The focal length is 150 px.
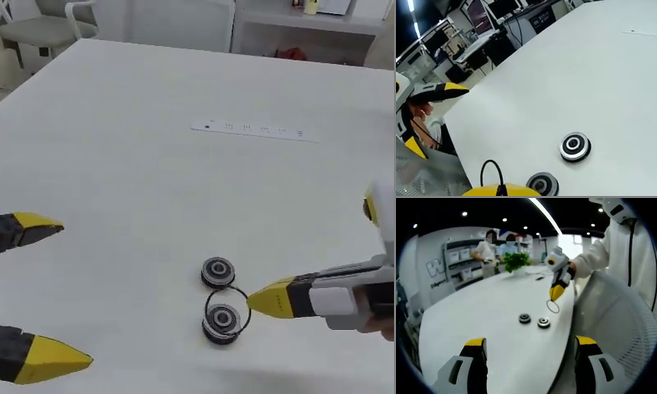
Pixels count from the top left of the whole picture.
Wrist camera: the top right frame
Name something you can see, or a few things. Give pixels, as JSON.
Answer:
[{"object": "ring", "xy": [491, 162]}]

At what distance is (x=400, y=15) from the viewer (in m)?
2.523

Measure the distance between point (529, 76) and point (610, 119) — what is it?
278mm

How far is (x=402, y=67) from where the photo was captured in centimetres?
416.1

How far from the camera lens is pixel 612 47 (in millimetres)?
355

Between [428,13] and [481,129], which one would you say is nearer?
[481,129]

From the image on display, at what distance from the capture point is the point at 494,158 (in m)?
0.265

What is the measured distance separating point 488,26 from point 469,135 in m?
0.629

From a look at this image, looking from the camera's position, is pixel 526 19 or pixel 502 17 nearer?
pixel 526 19

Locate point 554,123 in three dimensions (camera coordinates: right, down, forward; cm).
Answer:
(5.1, 4.4, 26.6)

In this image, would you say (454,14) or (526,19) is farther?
(454,14)

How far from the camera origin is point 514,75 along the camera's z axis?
0.499m

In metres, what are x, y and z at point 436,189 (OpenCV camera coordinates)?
(-0.153, 0.164, 0.199)

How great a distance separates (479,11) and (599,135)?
840 millimetres

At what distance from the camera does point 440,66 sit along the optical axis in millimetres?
3262

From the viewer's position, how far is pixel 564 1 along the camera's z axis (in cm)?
207.3

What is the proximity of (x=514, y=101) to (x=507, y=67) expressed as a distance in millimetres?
249

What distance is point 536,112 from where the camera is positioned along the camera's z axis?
0.312 metres
